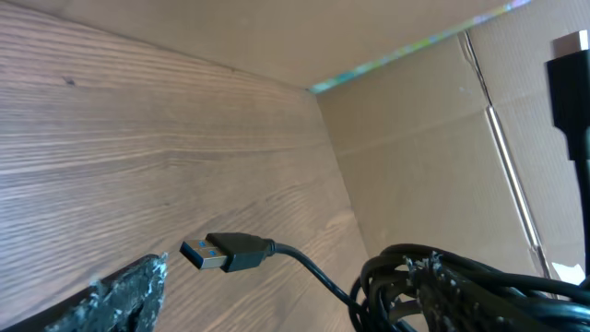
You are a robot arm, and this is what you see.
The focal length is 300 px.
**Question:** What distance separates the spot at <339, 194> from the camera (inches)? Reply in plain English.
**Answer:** The spot at <339, 194> has a depth from the camera of 35.0 inches.

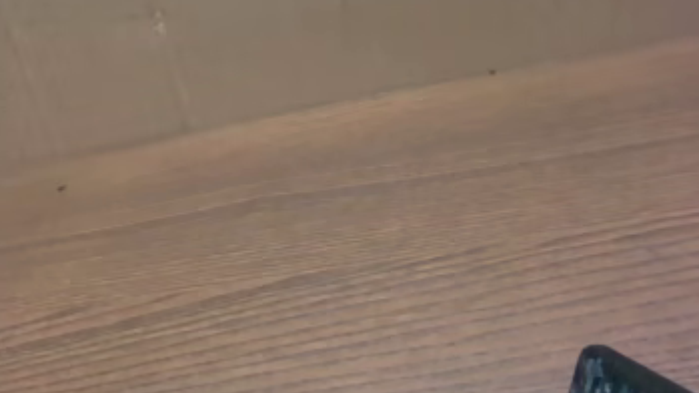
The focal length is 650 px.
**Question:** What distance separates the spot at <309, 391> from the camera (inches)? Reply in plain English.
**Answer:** The spot at <309, 391> has a depth from the camera of 13.2 inches.

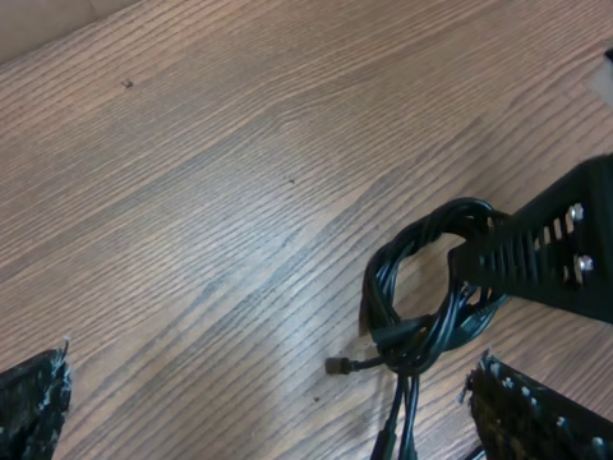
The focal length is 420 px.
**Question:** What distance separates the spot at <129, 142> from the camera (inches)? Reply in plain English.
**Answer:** The spot at <129, 142> has a depth from the camera of 12.9 inches.

